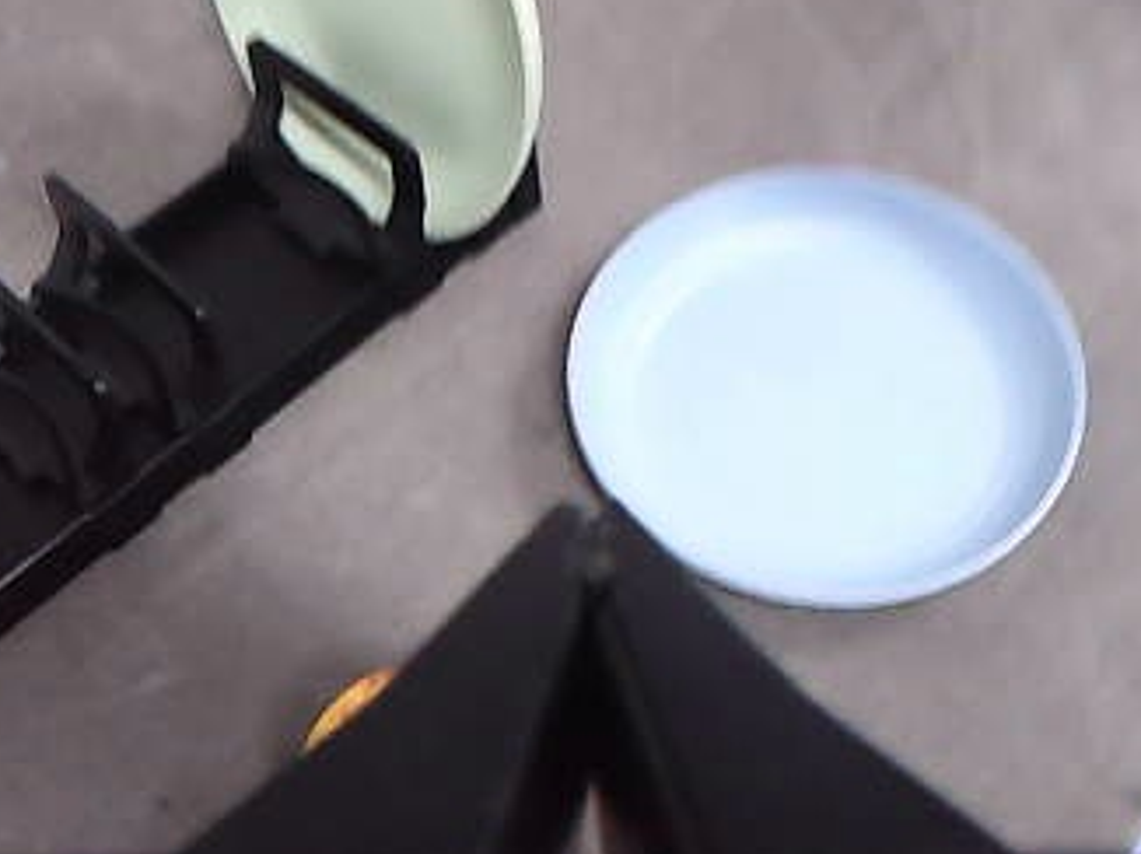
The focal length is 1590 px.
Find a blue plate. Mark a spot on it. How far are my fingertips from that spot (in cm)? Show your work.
Where the fingertips would meet: pixel (599, 614), depth ≈ 12.3 cm
Blue plate: pixel (827, 379), depth ≈ 63.5 cm
Ahead = object depth - fingertip depth = 63.5 - 12.3 = 51.2 cm
Right of the fingertips ≈ 9.5 cm
Down from the fingertips ≈ 2.9 cm
Distance = √(ahead² + right² + down²) = √(51.2² + 9.5² + 2.9²) = 52.2 cm
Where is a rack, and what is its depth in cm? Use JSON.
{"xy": [82, 397], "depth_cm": 63.6}
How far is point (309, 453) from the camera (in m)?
0.63
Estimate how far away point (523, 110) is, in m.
0.61
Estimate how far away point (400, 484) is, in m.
0.62
